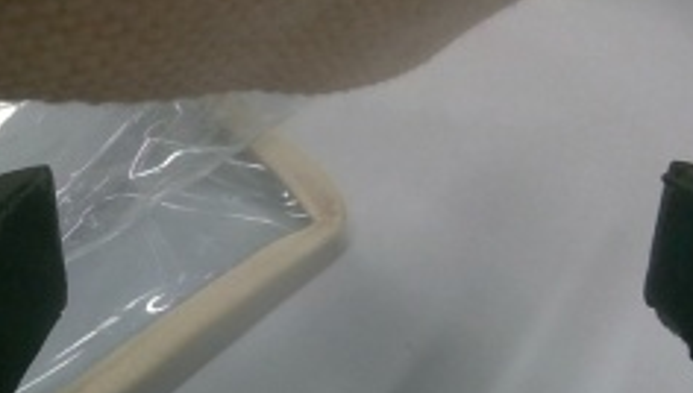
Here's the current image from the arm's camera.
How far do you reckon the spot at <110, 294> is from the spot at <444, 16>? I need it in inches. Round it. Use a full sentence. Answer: The actual distance between the spot at <110, 294> and the spot at <444, 16> is close to 5 inches.
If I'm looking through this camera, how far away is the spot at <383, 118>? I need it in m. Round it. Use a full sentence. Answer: Measured from the camera, the spot at <383, 118> is 0.23 metres away.
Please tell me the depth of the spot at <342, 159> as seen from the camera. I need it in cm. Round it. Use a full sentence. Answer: Seen from the camera, the spot at <342, 159> lies at a depth of 21 centimetres.
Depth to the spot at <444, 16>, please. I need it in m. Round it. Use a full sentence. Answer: The z-distance from the camera to the spot at <444, 16> is 0.07 metres.
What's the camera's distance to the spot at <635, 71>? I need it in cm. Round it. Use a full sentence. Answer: Measured from the camera, the spot at <635, 71> is 28 centimetres away.
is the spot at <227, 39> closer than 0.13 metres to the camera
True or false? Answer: True
